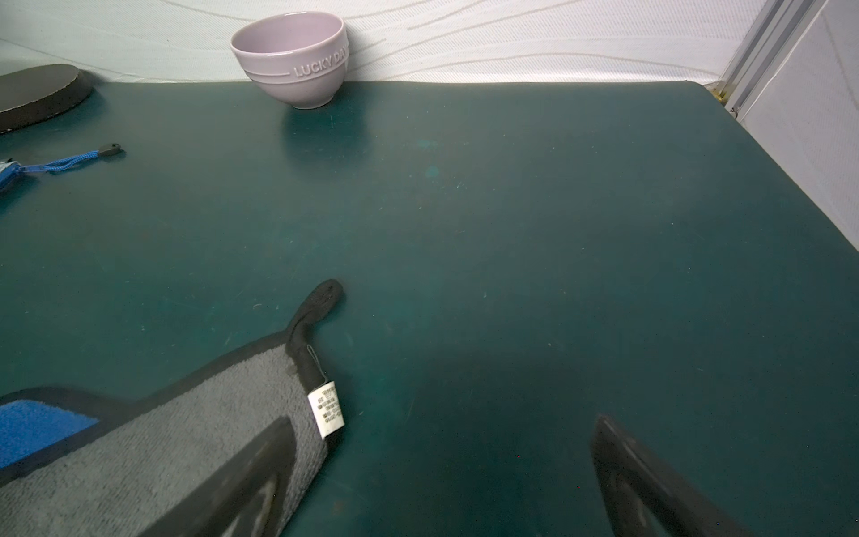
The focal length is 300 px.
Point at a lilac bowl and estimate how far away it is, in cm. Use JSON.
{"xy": [278, 38], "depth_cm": 34.5}
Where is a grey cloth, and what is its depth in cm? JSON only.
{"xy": [112, 487], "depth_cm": 14.7}
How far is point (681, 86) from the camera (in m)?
0.37
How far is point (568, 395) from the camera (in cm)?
16.5
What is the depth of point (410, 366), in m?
0.18
